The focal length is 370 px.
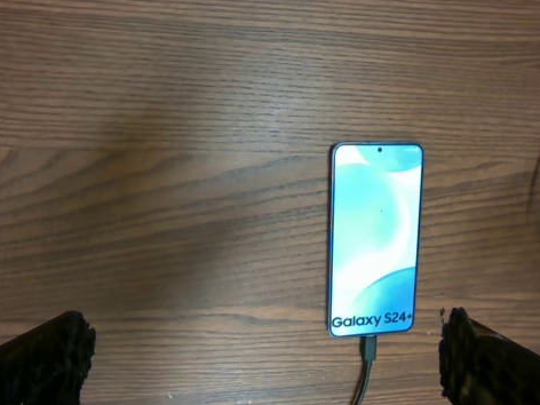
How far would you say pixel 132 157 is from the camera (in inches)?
10.39

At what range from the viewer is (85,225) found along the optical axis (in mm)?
265

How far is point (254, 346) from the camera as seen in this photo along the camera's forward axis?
0.301 meters

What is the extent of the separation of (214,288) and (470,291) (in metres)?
0.226

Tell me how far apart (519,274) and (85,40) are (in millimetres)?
402

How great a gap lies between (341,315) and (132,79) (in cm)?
23.8

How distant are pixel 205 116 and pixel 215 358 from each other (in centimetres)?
19.0

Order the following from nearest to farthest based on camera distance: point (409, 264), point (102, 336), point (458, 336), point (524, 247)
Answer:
1. point (458, 336)
2. point (102, 336)
3. point (409, 264)
4. point (524, 247)

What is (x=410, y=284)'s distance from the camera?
1.006ft

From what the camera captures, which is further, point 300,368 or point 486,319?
point 486,319

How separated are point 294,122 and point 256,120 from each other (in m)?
0.029

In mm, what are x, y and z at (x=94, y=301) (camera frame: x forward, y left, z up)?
(274, 130, -73)

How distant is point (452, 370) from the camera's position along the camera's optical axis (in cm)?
9.4

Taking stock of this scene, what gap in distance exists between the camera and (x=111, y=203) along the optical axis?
0.872 feet

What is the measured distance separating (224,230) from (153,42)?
0.142m

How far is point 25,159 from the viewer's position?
253 millimetres

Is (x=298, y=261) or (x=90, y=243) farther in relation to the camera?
(x=298, y=261)

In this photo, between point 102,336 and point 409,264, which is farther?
point 409,264

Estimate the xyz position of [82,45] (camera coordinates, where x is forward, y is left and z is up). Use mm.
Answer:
(248, 126, 106)

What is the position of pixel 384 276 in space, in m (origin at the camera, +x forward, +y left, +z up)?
(0.302, -0.094, -0.060)

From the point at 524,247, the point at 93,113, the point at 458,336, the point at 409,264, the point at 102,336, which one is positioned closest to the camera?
the point at 458,336

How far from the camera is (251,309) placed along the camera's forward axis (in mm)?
296

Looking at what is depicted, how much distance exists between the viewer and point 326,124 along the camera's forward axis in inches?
11.18
